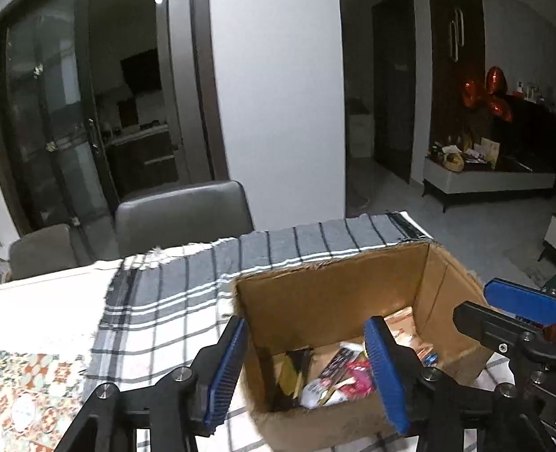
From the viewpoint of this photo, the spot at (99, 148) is 48.9 inches away.
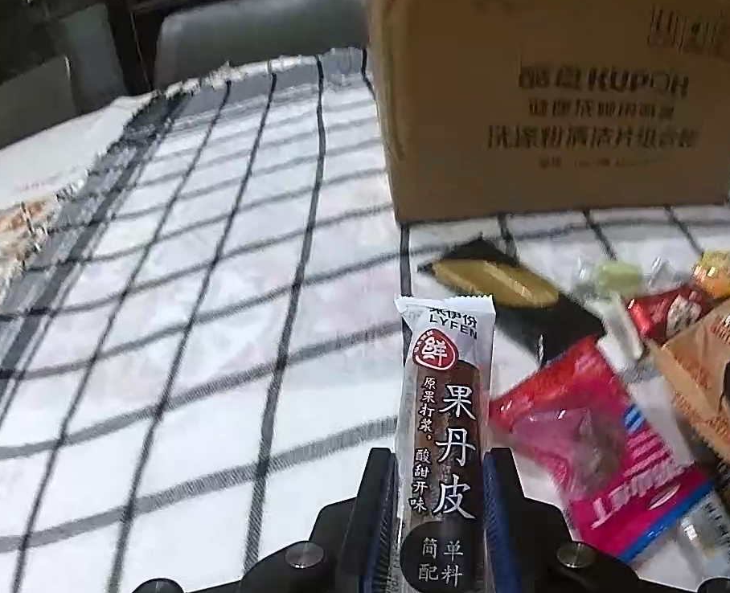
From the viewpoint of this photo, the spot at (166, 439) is 7.8 inches away.
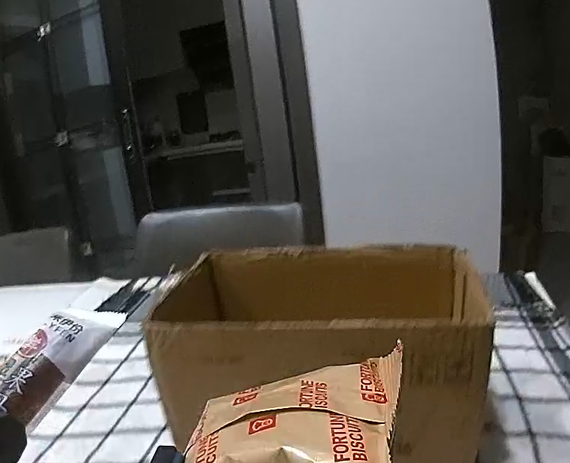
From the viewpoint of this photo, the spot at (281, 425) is 3.8 inches away.
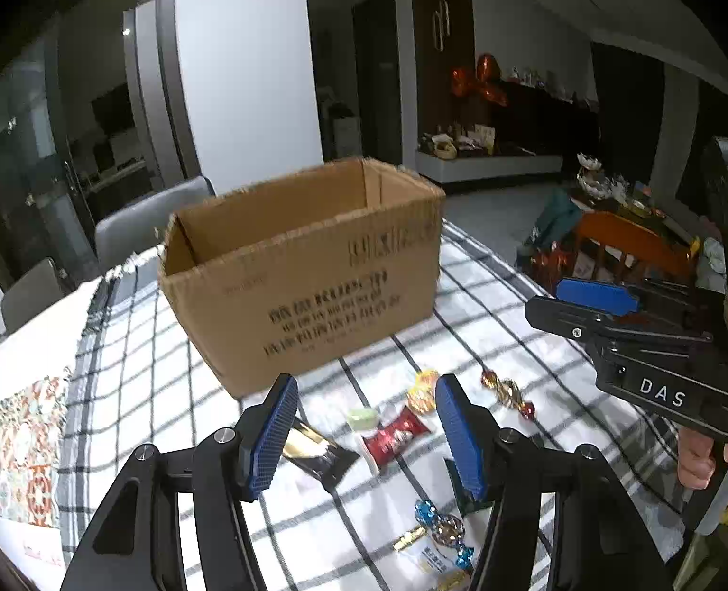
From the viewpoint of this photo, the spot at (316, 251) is 7.9 inches away.
